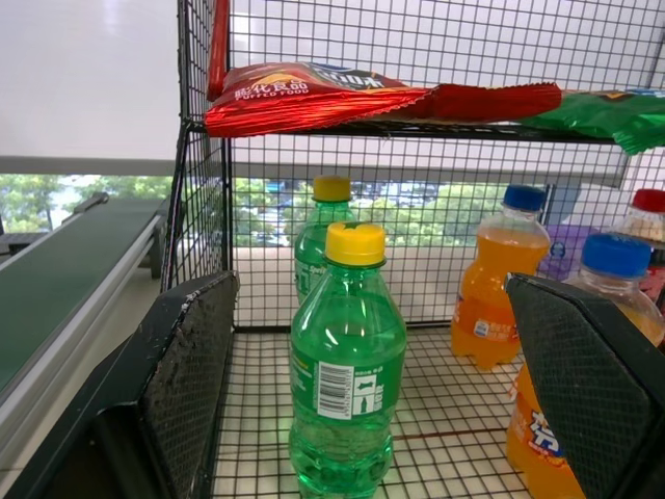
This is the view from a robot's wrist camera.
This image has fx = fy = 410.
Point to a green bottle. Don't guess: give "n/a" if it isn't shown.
(348, 364)
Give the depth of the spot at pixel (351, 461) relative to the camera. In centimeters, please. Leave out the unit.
22.6
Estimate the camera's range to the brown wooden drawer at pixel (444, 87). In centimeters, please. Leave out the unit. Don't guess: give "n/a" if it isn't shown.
n/a
